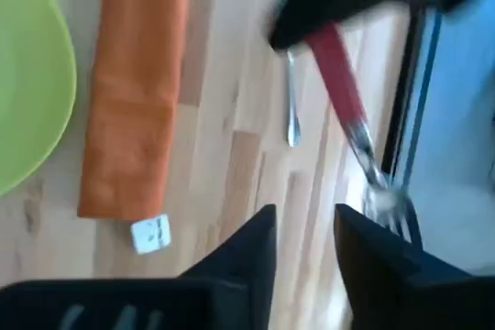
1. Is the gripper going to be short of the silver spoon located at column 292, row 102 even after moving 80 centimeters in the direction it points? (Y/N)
N.
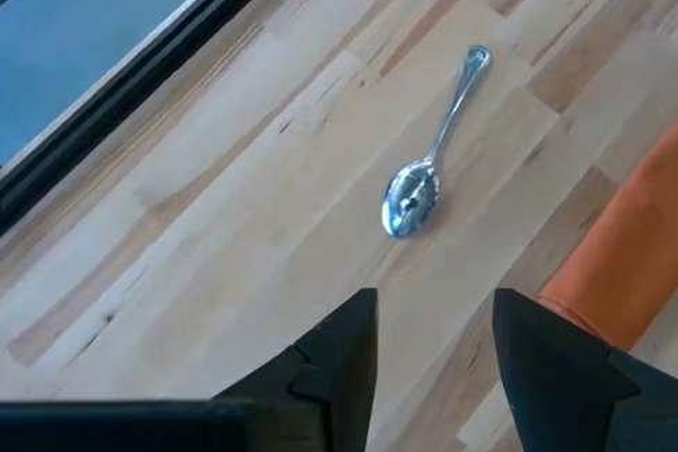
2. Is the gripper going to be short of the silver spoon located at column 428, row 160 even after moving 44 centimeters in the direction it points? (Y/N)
N.
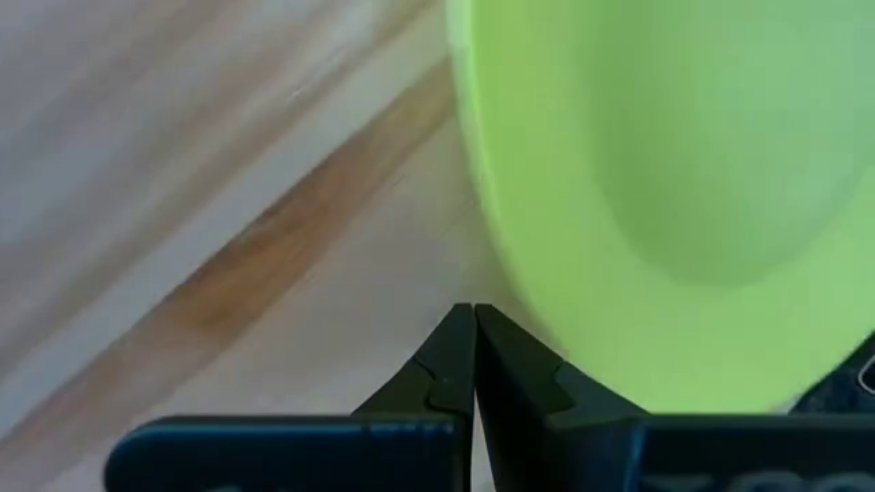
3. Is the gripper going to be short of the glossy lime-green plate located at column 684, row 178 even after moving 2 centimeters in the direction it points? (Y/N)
Y.
